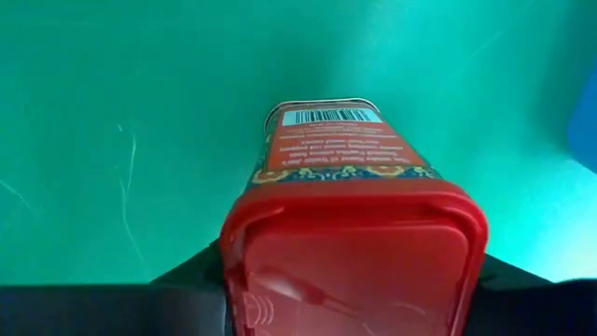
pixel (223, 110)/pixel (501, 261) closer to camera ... pixel (501, 261)
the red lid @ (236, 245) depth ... 5.3 centimeters
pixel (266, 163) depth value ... 6.7 centimeters
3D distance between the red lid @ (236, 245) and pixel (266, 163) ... 2.0 centimeters
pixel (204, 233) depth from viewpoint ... 14.4 centimeters
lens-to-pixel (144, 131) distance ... 12.2 centimeters
